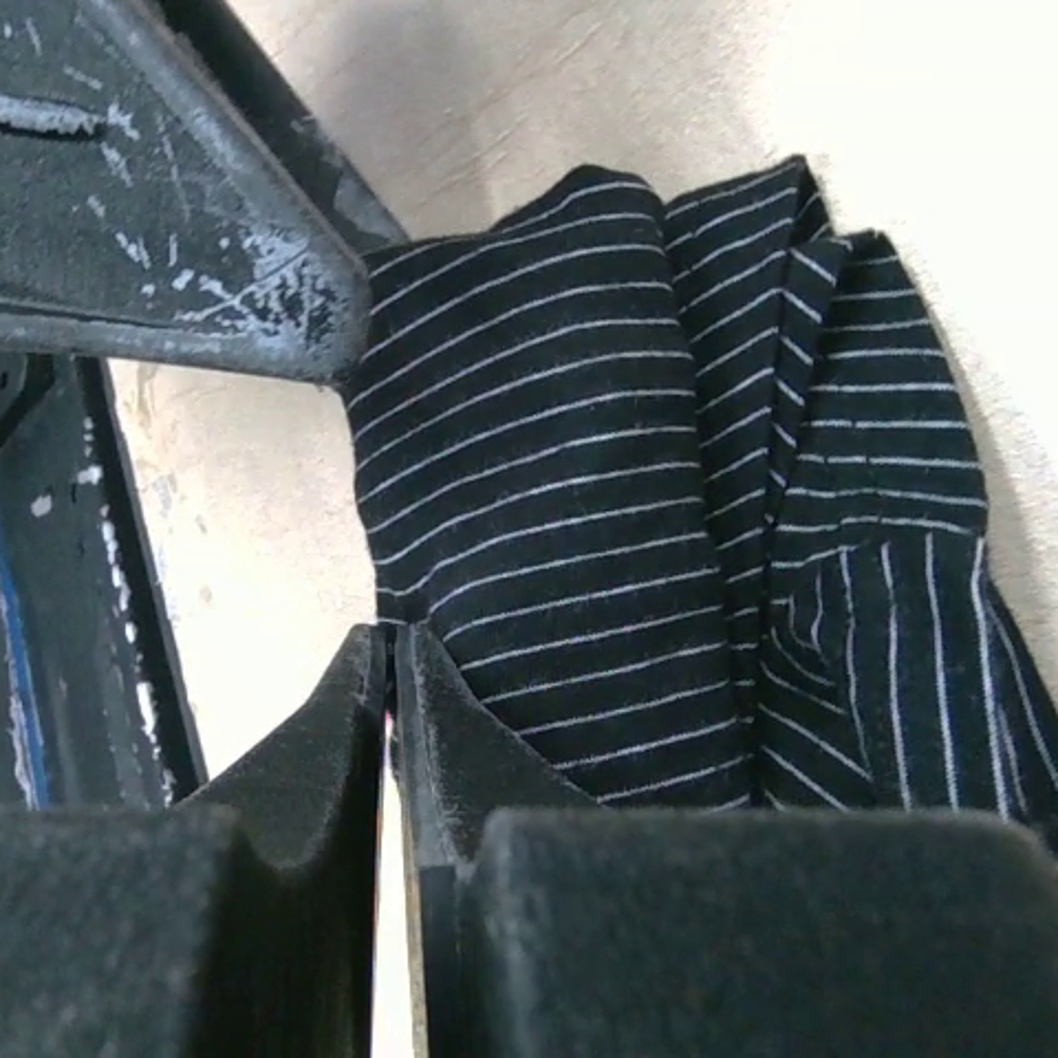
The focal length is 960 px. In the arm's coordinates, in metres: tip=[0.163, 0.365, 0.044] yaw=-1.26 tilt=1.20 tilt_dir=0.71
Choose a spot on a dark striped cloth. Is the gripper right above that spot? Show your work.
Dark striped cloth: pixel (668, 483)
Where the gripper would land: (528, 647)
Offset right in the image ≈ 0.042 m
Offset up in the image ≈ 0.020 m
Image right, in the arm's axes = (cos(yaw), sin(yaw)) = (cos(-1.26), sin(-1.26)) = (0.306, -0.952)
Image up, in the arm's axes = (-sin(yaw), cos(yaw)) = (0.952, 0.306)
Move = offset right × image right + offset up × image up = 0.042 × (0.306, -0.952) + 0.020 × (0.952, 0.306) = (0.032, -0.034) m
New position = tip + move = (0.163, 0.365) + (0.032, -0.034) = (0.195, 0.331) m
Length of the move = √(0.032² + (-0.034)²) = 0.047 m
Lined up (within 0.02 m)? 0.047 ≥ 0.02, so no
